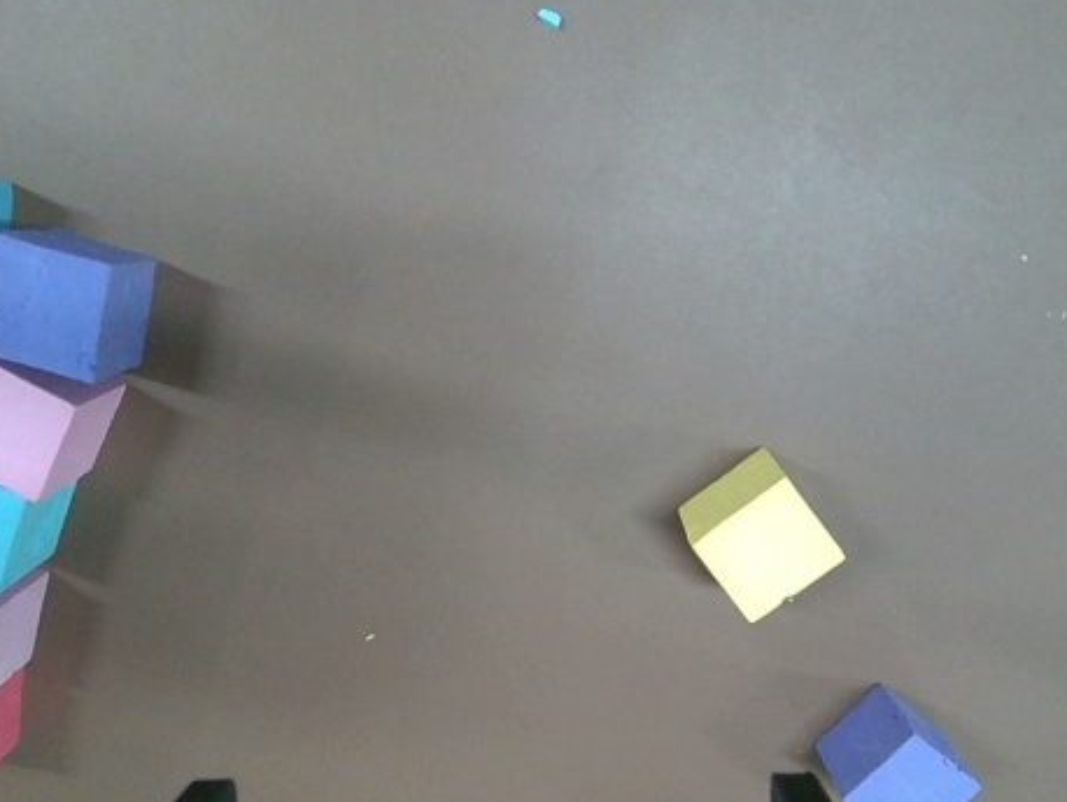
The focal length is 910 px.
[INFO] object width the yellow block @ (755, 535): 61 millimetres.
